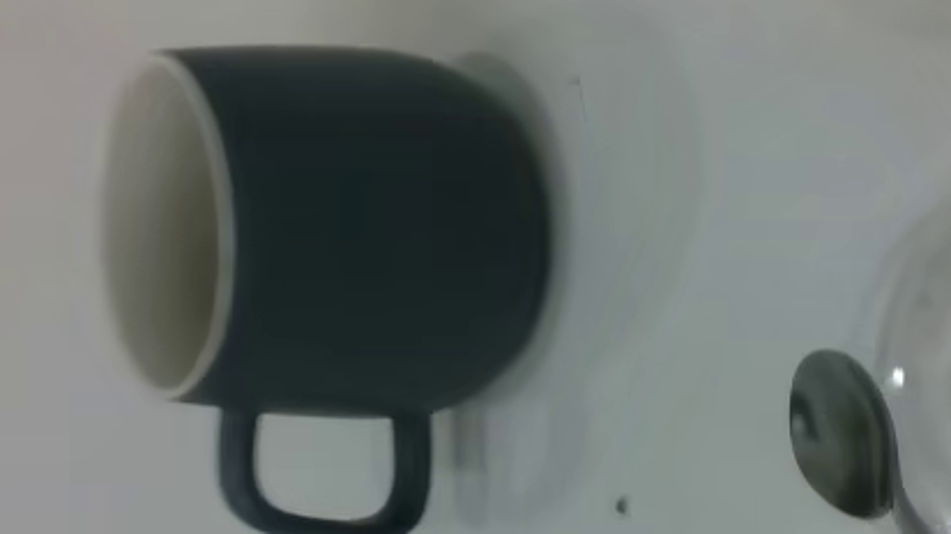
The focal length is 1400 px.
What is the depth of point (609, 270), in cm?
33.2
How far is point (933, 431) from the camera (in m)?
0.264
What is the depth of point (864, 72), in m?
0.269
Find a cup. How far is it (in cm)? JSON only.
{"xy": [328, 215], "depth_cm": 30.3}
